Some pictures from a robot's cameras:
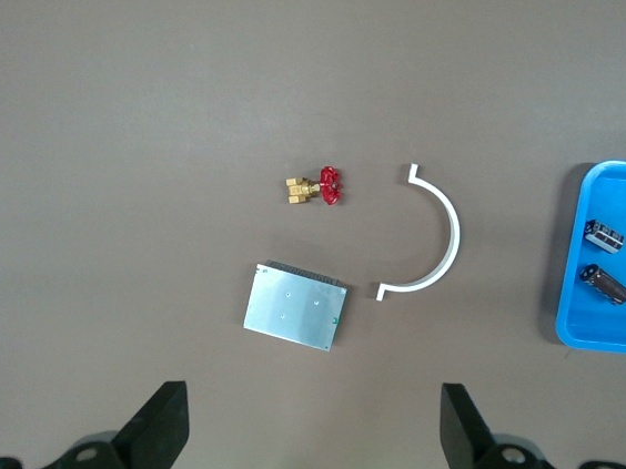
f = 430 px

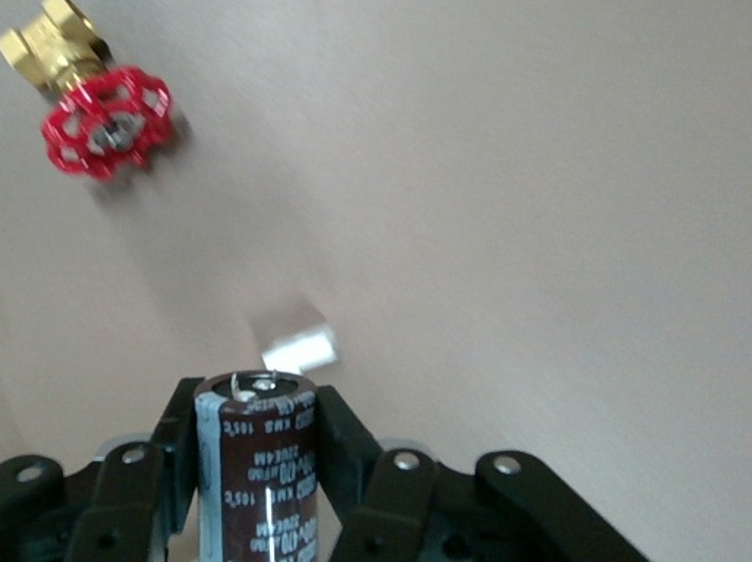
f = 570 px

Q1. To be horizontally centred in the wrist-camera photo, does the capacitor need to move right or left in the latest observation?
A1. right

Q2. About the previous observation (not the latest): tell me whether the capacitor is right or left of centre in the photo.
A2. right

